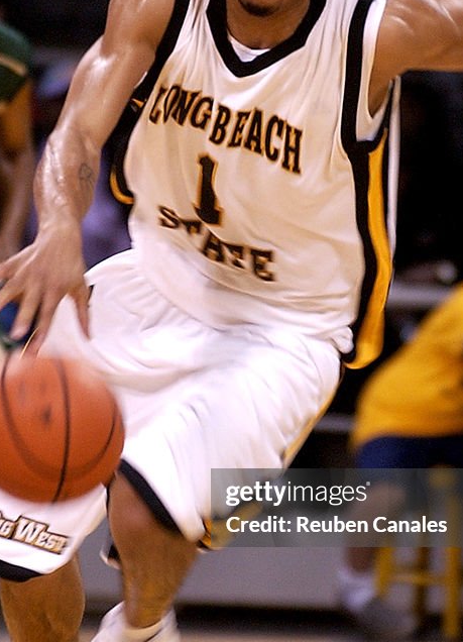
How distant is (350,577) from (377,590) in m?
0.14

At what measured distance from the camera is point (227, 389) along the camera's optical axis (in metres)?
6.86

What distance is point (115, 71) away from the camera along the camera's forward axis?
6831 millimetres

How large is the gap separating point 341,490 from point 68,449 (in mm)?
9518

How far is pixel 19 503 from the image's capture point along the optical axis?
6.66m

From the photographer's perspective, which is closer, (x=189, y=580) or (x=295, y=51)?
(x=295, y=51)

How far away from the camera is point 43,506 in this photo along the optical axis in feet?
21.7

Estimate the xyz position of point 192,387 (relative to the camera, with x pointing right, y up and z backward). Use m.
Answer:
(-0.08, -0.13, -6.96)

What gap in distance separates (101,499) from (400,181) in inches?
345

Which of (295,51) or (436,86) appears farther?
(436,86)

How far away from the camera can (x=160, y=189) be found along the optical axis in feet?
24.3

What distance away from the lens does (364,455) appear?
14.5 metres

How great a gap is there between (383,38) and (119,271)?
0.78 meters

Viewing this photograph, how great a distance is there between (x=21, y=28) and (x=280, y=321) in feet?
37.0

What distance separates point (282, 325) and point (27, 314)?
5.08 ft

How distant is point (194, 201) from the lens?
7.33 metres

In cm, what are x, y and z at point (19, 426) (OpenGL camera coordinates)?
(-36, -18, -614)

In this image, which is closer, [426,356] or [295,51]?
[295,51]

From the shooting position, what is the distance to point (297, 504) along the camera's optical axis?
15.3 metres

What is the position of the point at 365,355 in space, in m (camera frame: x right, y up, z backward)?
(0.29, -0.07, -7.72)

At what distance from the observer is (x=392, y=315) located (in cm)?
1566
